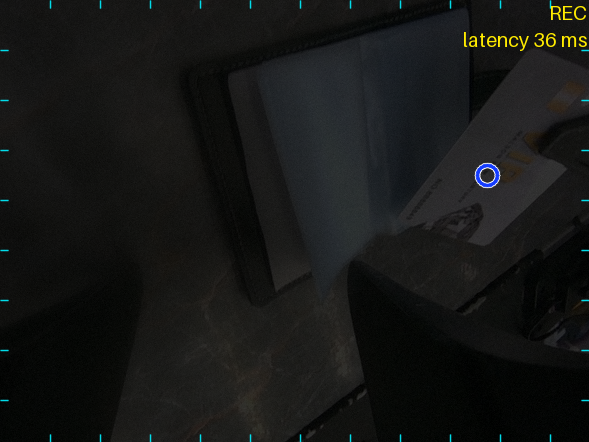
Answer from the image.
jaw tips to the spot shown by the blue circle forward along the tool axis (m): 0.04
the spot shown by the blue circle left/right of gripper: right
